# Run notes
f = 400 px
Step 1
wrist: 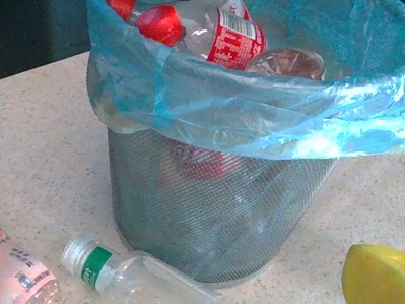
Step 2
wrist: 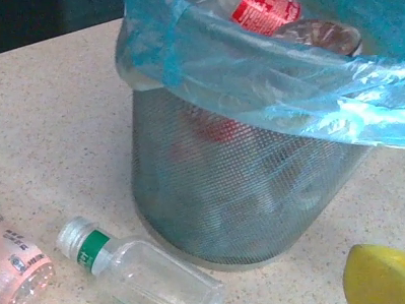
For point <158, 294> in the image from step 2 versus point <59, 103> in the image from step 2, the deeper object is point <59, 103> in the image from step 2.
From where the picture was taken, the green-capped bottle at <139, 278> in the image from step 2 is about fourteen inches away.
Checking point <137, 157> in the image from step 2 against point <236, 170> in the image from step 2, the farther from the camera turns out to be point <137, 157> in the image from step 2.
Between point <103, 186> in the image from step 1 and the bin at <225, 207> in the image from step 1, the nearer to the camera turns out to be the bin at <225, 207> in the image from step 1.
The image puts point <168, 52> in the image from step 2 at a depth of nine inches.
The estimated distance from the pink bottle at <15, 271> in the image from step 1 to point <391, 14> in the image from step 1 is fifteen inches.
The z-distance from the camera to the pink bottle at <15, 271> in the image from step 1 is fourteen inches.
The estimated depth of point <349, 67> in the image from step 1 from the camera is fourteen inches.
